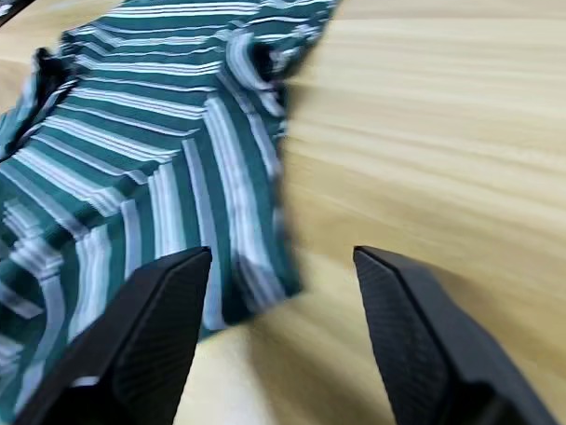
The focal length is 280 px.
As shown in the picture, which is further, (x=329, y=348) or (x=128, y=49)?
(x=128, y=49)

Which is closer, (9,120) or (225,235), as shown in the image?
(225,235)

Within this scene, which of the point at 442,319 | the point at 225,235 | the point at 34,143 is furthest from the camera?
the point at 34,143

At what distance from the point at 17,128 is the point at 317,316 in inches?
12.45

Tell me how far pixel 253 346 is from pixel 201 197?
0.261 ft

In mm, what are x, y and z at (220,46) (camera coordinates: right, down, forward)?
(-48, -125, 222)

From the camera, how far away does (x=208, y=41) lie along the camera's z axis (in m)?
0.23

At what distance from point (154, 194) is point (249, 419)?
122 mm

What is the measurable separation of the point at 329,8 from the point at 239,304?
21.2 centimetres

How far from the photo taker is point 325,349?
9.9 cm

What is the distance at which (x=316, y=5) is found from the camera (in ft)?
0.70

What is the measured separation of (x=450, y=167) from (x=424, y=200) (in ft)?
0.07

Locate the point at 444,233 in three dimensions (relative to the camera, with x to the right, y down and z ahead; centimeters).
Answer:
(6.3, 0.8, 11.0)

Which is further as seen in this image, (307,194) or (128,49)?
(128,49)

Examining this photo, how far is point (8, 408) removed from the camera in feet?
0.41

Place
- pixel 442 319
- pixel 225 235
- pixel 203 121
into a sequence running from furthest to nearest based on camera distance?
pixel 203 121
pixel 225 235
pixel 442 319

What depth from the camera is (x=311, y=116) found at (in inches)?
6.38

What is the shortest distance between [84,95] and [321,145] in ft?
0.80

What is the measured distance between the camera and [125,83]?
0.25 meters

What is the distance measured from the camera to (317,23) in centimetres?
20.5

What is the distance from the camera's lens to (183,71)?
0.22 meters

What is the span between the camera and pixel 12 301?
0.14 meters

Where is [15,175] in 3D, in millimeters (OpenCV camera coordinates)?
(-211, -29, 223)
